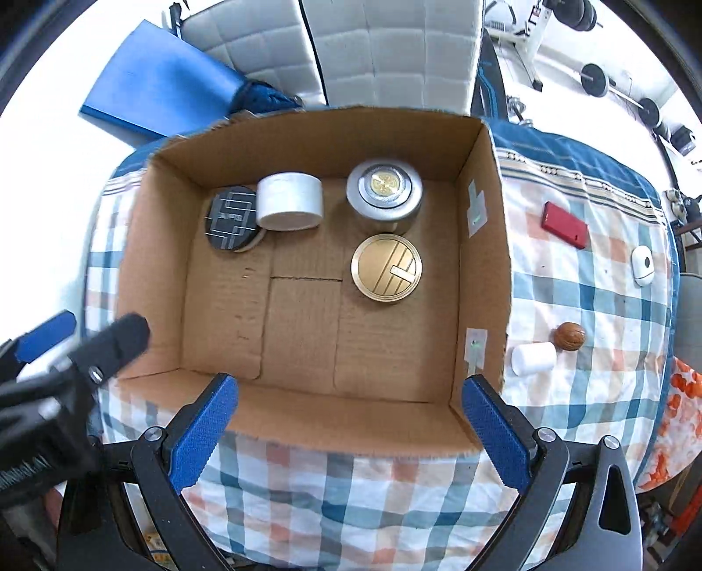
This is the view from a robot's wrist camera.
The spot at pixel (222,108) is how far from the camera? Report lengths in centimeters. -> Roughly 55.5 cm
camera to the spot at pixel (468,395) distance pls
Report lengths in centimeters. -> Roughly 10.4 cm
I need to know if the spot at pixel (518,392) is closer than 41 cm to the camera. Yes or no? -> Yes
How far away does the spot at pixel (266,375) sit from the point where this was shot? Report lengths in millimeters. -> Roughly 272 mm
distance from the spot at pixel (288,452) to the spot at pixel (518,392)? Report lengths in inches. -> Roughly 10.3 in
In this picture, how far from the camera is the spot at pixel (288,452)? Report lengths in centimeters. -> Roughly 26.2 cm
